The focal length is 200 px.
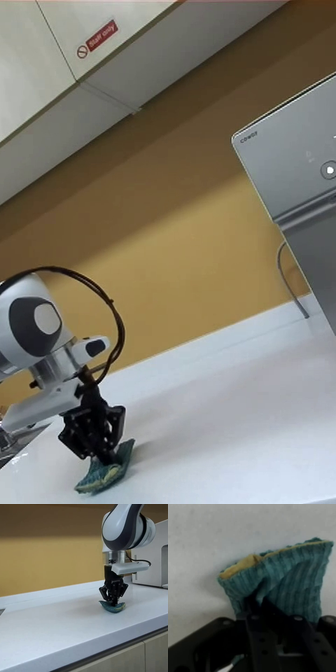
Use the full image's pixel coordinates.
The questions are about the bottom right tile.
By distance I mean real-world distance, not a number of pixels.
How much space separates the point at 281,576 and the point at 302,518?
48 mm

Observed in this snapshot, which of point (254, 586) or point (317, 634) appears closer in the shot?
point (317, 634)

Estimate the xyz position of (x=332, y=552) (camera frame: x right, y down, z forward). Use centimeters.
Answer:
(6.2, -2.8, 17.1)

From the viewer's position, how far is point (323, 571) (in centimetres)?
15.0

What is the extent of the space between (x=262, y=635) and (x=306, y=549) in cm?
7.0

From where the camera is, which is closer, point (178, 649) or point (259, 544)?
point (178, 649)

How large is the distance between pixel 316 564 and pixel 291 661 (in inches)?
2.93

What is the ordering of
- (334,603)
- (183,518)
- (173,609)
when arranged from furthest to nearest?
(334,603)
(173,609)
(183,518)

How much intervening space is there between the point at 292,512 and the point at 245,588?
0.07 metres

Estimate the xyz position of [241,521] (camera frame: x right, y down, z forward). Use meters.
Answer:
(-0.008, -0.049, 0.149)

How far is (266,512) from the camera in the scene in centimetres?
15.0

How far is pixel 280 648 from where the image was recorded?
128mm

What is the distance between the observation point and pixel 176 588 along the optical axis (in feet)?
0.54

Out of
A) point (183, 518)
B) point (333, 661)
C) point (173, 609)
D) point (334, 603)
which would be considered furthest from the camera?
point (334, 603)

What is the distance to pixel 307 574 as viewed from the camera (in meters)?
0.15

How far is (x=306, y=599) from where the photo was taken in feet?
0.51

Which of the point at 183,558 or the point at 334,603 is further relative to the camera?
the point at 334,603

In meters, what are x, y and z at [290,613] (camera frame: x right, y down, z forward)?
(0.028, 0.020, 0.159)

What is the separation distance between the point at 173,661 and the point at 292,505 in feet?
0.42

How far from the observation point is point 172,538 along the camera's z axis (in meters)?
0.15

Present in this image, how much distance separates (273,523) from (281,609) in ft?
0.21

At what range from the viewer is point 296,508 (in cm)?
15.1

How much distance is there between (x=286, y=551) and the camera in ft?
0.47
